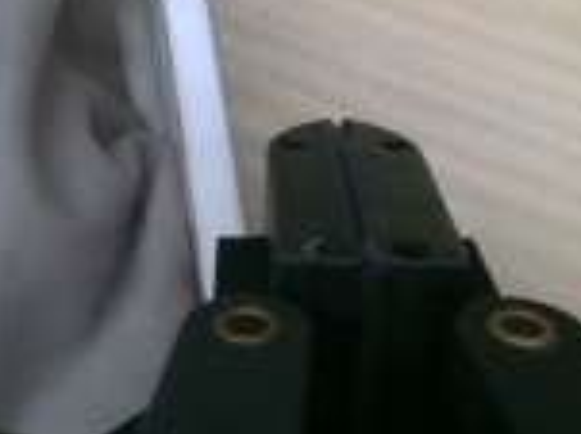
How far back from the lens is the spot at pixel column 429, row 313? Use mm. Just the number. 79
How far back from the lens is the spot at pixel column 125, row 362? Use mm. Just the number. 170
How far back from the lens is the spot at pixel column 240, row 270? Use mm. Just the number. 88
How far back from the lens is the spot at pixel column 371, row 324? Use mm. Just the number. 80
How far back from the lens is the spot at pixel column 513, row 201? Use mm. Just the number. 185
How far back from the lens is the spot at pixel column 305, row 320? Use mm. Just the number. 73
